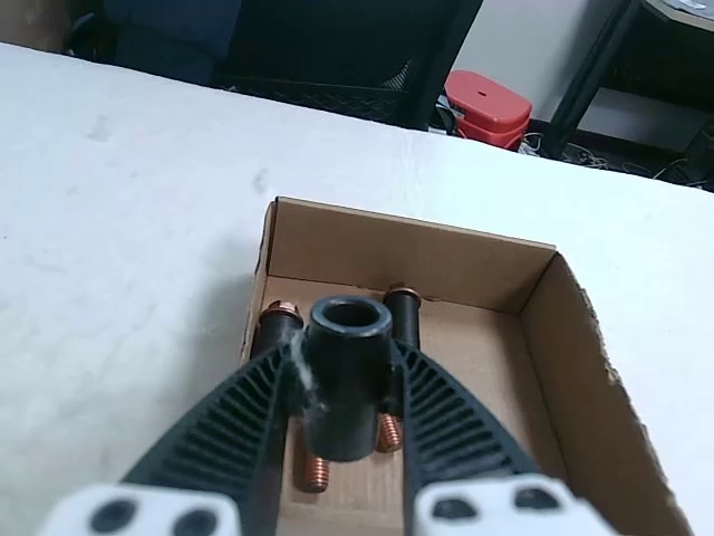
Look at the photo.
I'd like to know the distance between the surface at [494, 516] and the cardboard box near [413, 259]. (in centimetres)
21.1 cm

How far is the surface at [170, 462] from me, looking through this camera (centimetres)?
8.7 cm

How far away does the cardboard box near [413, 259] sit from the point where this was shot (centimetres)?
27.8 cm

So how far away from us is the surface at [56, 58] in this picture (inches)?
16.2 in

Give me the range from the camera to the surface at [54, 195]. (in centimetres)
29.3 cm

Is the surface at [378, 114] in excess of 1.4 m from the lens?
no

